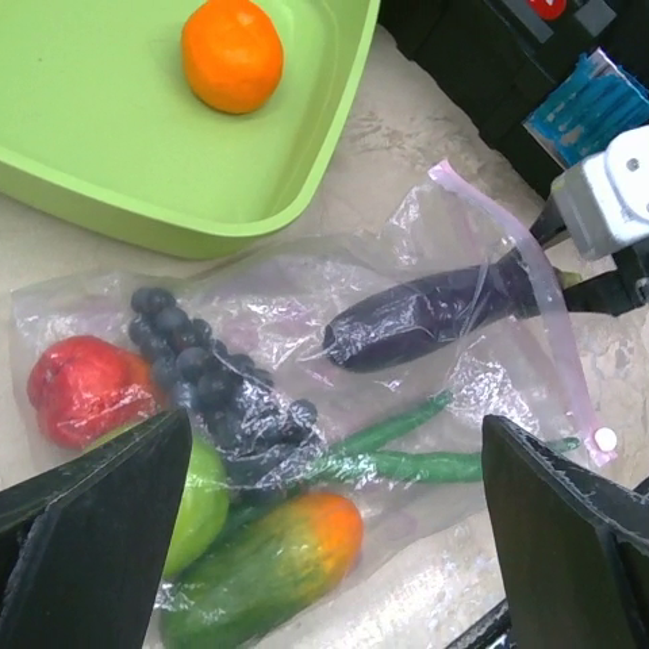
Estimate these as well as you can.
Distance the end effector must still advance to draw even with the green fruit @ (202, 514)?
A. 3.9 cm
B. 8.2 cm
A
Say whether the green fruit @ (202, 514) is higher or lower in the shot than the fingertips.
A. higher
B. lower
B
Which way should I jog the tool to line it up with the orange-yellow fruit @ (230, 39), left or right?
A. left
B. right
A
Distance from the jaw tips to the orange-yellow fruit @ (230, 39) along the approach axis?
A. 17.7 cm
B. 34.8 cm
B
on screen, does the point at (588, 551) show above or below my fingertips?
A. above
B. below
B
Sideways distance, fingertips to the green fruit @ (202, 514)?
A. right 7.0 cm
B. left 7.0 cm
B
